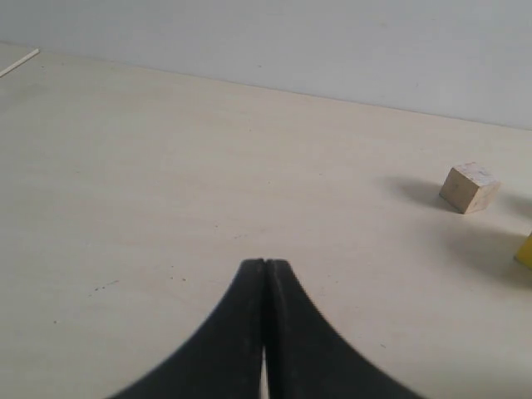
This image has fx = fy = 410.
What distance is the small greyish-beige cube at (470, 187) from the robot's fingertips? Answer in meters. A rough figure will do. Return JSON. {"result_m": 0.40}
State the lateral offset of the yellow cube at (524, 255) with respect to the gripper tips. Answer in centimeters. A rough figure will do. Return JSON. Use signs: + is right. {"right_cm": 25}
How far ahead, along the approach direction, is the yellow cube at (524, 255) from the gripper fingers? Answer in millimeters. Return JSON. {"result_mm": 249}
